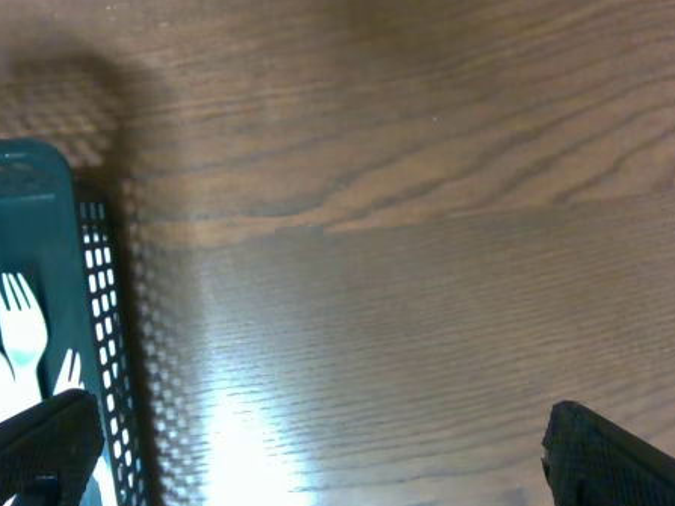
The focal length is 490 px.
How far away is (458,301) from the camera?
0.31 m

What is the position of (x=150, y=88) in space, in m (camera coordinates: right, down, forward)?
(-0.111, -0.098, 0.286)

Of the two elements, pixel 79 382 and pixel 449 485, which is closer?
pixel 79 382

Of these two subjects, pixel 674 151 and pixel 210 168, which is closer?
pixel 210 168

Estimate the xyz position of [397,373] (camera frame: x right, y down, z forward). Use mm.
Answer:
(38, 76, 309)

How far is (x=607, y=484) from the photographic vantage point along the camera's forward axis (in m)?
0.08

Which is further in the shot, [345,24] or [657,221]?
[657,221]

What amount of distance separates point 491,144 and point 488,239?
0.191 feet

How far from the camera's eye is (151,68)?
0.29 m

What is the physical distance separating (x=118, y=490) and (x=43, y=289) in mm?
126

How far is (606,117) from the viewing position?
308 mm

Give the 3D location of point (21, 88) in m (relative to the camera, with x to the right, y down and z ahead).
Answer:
(-0.186, -0.097, 0.280)

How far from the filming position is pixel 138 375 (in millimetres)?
296

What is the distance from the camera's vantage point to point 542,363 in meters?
0.32

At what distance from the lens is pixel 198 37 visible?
0.940ft

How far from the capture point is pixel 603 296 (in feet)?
1.04

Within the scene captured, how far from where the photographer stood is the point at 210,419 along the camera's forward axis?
30.1 centimetres

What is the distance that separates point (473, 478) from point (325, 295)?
0.15m

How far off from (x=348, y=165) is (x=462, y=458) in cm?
20.0

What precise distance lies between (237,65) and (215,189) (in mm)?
75

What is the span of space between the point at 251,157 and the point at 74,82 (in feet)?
0.37
